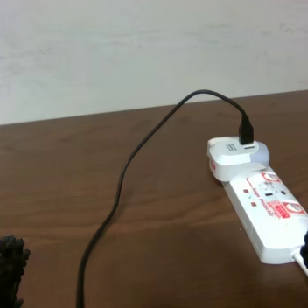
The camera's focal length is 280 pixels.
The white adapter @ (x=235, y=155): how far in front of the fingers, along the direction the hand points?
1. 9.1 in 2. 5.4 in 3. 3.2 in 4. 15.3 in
1

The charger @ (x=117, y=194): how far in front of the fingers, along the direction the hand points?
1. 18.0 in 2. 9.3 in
2

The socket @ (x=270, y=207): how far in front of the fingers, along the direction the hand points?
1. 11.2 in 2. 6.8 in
2

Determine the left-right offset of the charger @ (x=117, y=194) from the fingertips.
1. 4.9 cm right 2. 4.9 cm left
2

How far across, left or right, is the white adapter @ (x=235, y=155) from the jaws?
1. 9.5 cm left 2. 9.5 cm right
2

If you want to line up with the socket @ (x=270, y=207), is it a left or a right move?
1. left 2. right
2

